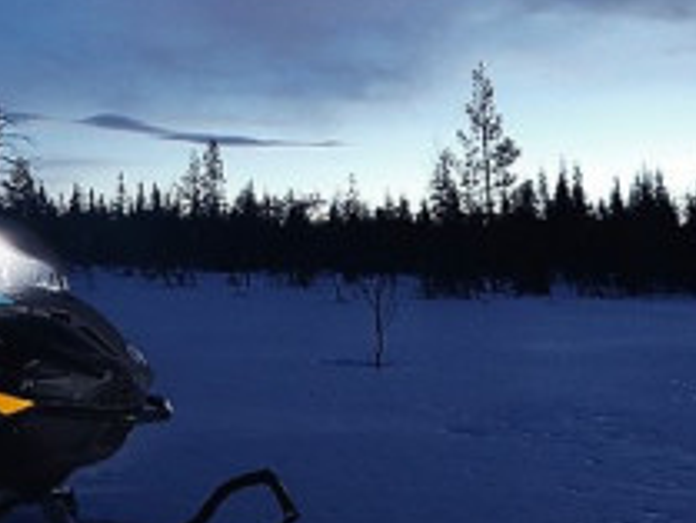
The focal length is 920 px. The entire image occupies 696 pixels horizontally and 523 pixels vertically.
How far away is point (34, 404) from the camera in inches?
99.7

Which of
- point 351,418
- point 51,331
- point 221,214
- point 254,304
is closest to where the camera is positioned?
point 51,331

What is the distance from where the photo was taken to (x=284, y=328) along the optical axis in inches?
705

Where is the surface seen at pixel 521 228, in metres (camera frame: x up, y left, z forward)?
(1.72, -8.37, 44.98)

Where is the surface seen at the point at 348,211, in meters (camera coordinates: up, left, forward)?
(3.96, 0.05, 70.40)

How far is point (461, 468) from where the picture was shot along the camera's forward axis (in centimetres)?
534

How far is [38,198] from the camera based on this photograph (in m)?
71.7

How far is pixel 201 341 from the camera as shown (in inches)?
577

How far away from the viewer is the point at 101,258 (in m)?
74.2

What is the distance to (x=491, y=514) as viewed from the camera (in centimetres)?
430

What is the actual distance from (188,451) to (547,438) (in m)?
2.46

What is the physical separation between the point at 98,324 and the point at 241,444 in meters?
3.32

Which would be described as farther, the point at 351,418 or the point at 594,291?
the point at 594,291

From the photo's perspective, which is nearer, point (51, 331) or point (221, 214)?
point (51, 331)

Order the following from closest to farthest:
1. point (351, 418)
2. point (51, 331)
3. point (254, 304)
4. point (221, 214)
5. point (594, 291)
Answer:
point (51, 331)
point (351, 418)
point (254, 304)
point (594, 291)
point (221, 214)

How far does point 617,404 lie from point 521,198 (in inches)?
1618

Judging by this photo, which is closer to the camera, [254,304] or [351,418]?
[351,418]

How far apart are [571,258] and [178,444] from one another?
44876mm

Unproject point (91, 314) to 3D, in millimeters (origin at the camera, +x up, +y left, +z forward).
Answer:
(-154, 772, 2782)

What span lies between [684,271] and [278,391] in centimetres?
4589

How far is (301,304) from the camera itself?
88.1 feet

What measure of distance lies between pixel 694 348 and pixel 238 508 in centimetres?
1116

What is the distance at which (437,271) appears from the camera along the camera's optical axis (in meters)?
43.6
